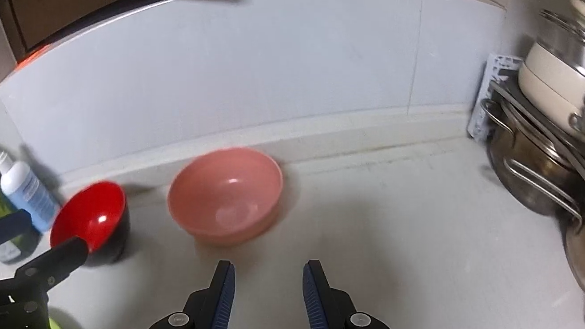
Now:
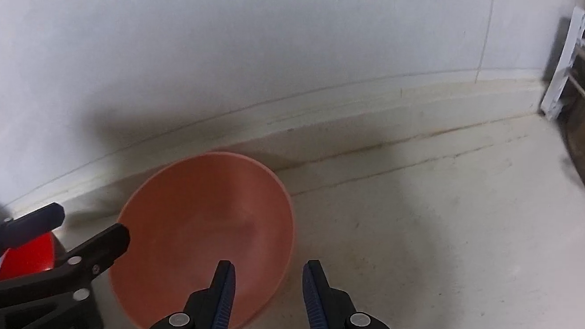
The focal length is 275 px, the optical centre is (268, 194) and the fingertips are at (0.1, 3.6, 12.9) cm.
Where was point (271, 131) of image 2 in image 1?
[267, 139]
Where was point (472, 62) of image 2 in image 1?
[403, 100]
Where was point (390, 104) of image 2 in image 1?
[344, 127]
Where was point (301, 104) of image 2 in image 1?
[286, 125]
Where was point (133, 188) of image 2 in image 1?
[177, 169]
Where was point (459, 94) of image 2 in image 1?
[394, 122]
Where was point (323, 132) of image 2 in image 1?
[300, 143]
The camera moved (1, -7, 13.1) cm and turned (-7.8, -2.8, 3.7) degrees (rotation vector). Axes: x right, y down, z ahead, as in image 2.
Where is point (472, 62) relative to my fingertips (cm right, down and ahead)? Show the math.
Same point in image 1: (403, 100)
Lens distortion: too large to triangulate
Depth ≈ 18.3 cm
Right of the camera ≈ 19.4 cm
Down from the camera ≈ -12.5 cm
From the fingertips = (right, down, depth) - fingertips = (19.4, -12.5, 18.3) - (0.1, 3.6, 12.9) = (19.3, -16.1, 5.4) cm
Is that point where the fingertips would close? no
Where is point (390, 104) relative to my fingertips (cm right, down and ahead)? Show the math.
Same point in image 1: (344, 127)
Lens distortion: too large to triangulate
Depth ≈ 20.3 cm
Right of the camera ≈ 10.2 cm
Down from the camera ≈ -7.5 cm
From the fingertips = (right, down, depth) - fingertips = (10.2, -7.5, 20.3) - (0.1, 3.6, 12.9) = (10.1, -11.1, 7.4) cm
Is that point where the fingertips would close? no
